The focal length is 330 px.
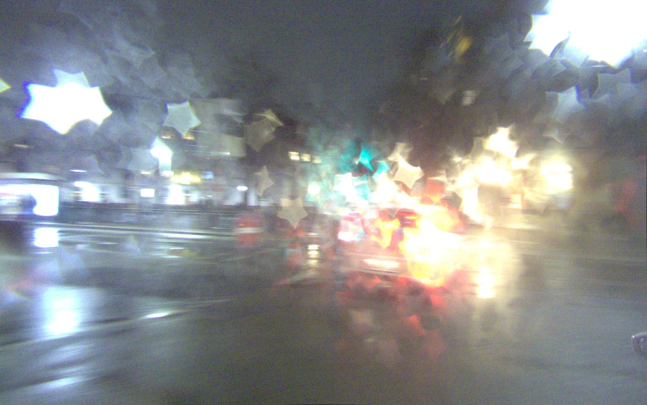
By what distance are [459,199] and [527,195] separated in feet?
23.5

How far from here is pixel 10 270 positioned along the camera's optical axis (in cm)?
656

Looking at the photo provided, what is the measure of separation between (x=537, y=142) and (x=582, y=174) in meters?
3.36

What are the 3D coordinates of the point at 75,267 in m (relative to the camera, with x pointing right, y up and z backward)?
(-5.16, -1.24, -6.84)

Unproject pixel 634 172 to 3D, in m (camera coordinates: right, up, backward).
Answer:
(19.73, 1.98, -21.22)

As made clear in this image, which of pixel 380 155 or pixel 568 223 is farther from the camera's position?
pixel 380 155

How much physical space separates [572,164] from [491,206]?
19.0ft

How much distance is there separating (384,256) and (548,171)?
76.6 ft

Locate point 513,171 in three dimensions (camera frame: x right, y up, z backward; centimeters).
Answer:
(1337, 228, -2360)

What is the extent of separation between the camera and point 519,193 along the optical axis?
23120 millimetres

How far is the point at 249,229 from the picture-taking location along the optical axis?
20.0ft

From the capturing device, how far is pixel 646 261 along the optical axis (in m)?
9.37

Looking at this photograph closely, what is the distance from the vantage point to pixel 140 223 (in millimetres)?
18822

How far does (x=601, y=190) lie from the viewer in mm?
21715

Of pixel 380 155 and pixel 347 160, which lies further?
pixel 380 155

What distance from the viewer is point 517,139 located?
23.2 metres

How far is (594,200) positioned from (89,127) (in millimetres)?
61232

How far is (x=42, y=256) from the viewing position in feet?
25.3

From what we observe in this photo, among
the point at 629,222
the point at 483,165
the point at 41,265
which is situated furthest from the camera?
the point at 483,165

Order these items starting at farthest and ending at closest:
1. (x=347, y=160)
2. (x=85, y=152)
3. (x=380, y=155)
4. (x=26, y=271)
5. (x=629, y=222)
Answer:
(x=85, y=152)
(x=380, y=155)
(x=629, y=222)
(x=347, y=160)
(x=26, y=271)

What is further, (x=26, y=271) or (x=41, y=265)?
(x=41, y=265)

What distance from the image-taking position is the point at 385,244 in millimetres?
4710

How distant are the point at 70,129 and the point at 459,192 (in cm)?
5415
